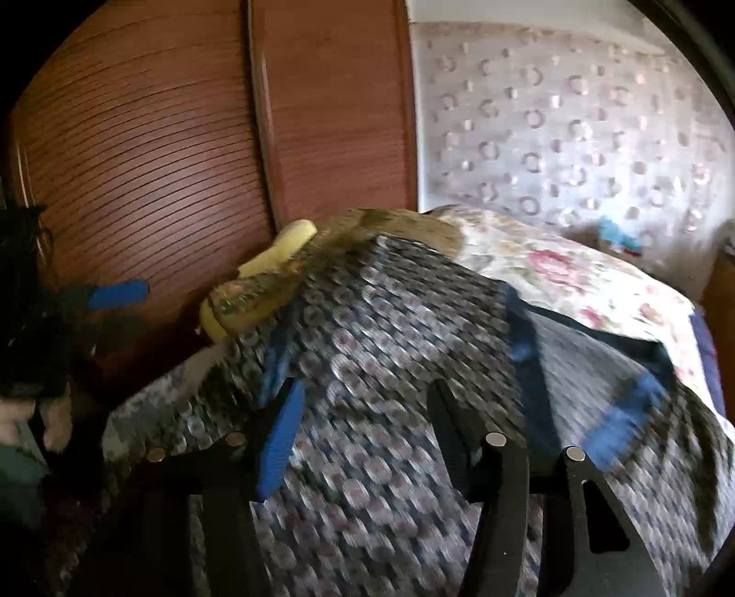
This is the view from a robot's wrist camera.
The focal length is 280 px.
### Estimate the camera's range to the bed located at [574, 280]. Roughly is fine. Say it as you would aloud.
Seventy-eight centimetres

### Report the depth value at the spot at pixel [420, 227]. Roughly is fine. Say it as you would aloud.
Thirty-six centimetres

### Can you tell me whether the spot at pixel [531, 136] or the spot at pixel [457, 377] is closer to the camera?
The spot at pixel [457, 377]

